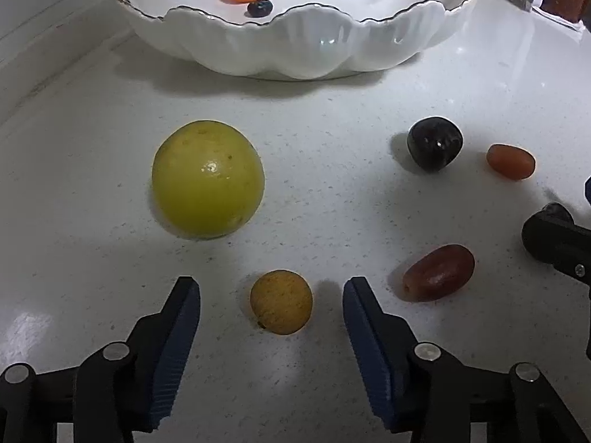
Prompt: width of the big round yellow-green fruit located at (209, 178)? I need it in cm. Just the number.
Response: 4.5

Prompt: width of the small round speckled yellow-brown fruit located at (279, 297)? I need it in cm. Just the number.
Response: 2.1

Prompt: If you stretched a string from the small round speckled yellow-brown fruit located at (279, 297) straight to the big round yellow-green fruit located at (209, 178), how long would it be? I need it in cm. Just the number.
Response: 5.0

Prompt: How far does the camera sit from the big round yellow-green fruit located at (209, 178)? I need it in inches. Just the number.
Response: 5.1

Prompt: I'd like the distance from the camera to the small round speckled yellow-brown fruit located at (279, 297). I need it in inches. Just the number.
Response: 4.5

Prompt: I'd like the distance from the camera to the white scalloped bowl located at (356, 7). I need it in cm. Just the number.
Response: 29.4

